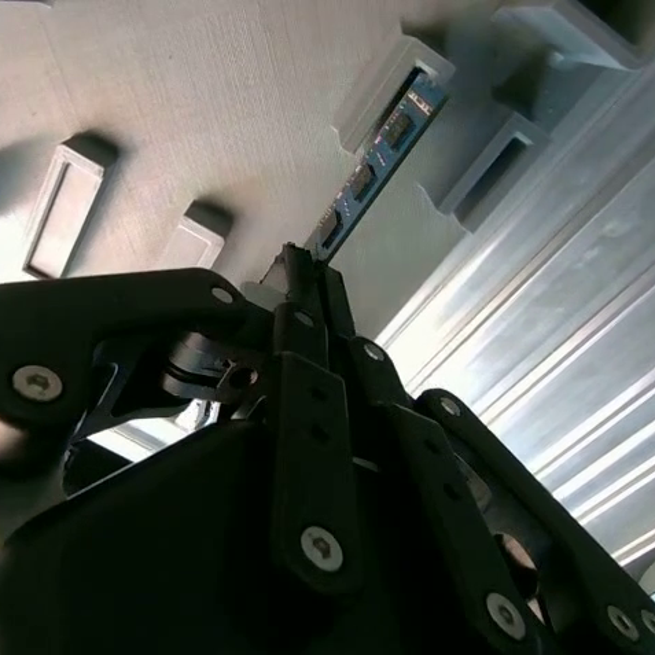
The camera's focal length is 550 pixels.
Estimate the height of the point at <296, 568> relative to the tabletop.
0.152 m
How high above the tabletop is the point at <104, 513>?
0.148 m
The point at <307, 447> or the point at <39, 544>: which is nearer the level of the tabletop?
The point at <307, 447>
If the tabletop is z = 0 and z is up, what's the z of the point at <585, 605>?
0.139 m
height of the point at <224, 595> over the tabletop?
0.154 m
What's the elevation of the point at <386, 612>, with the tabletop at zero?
0.150 m
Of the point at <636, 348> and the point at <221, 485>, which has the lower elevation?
The point at <636, 348>
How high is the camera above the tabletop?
0.192 m
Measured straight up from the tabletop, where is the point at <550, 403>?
0.000 m
